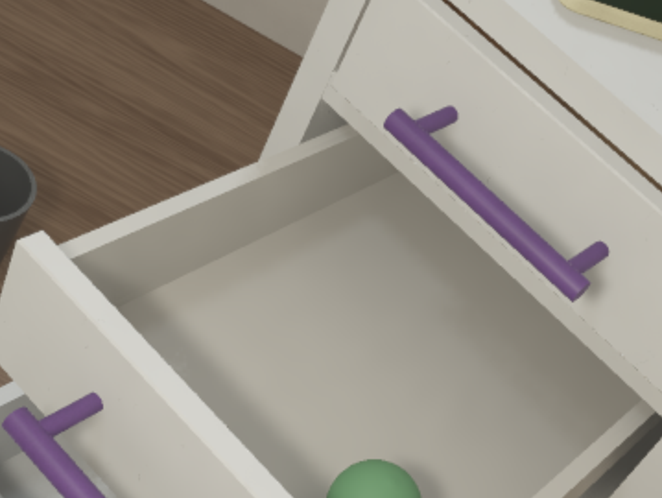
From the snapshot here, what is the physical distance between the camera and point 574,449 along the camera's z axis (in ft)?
2.036

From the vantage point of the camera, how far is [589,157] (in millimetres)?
520

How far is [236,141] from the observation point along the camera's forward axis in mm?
1000

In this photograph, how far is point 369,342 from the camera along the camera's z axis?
0.622m

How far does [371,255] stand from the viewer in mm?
664

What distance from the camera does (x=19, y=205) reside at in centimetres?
80.0

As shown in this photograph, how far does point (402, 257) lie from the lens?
0.672 metres
